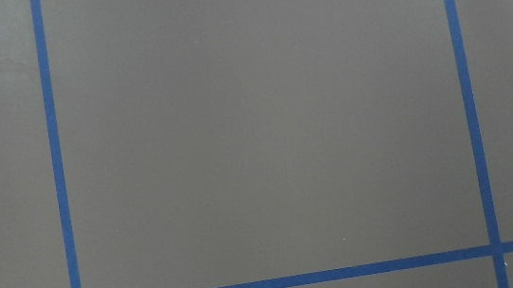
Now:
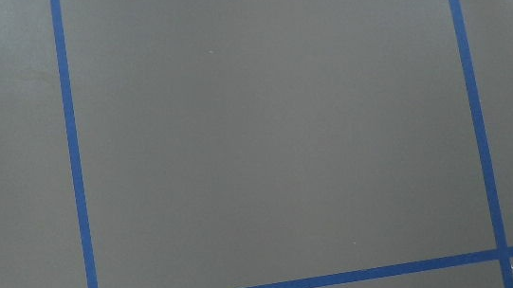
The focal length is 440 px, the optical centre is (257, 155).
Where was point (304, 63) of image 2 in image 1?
[293, 53]
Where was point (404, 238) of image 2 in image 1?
[395, 234]
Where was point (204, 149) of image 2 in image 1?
[189, 143]
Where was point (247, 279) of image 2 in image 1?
[233, 277]
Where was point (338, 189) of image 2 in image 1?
[328, 183]
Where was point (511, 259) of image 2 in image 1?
[504, 255]
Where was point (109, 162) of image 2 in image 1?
[91, 157]
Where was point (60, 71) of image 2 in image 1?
[39, 62]
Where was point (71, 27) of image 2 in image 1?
[51, 17]
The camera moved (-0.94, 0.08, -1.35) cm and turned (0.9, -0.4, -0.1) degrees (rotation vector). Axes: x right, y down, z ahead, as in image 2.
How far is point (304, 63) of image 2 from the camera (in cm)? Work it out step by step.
Same point in image 1: (293, 53)
Lens distortion: small
Without the rotation = (293, 53) rotated by (-0.9, 0.4, 0.1) degrees = (296, 60)
Parallax in x = 296 − 304 = -8 px, too small to triangulate
Depth ≈ 44.4 cm
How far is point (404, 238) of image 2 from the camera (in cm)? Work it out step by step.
Same point in image 1: (395, 234)
Lens distortion: small
Without the rotation = (395, 234) rotated by (-0.9, 0.4, 0.1) degrees = (399, 242)
Parallax in x = 399 − 404 = -5 px, too small to triangulate
Depth ≈ 42.9 cm
